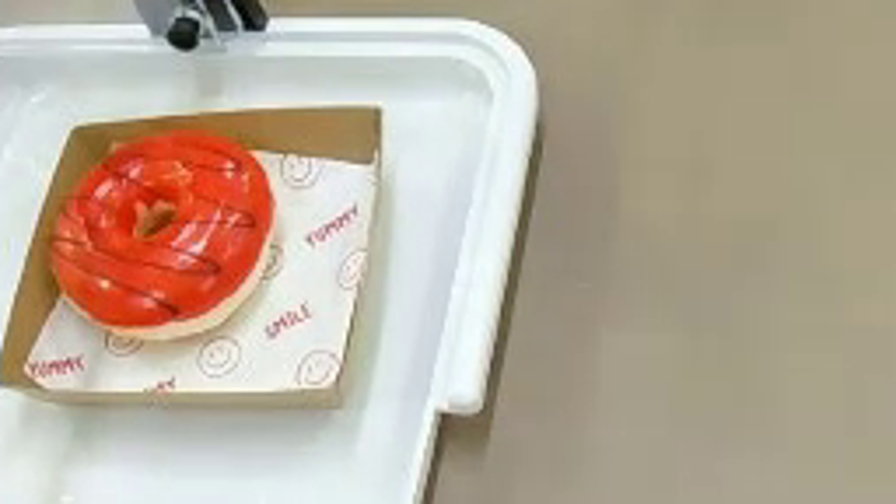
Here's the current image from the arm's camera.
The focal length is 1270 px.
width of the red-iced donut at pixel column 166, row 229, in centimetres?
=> About 8.7 centimetres across.
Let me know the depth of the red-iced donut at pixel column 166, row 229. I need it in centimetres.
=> About 50.1 centimetres from the camera.
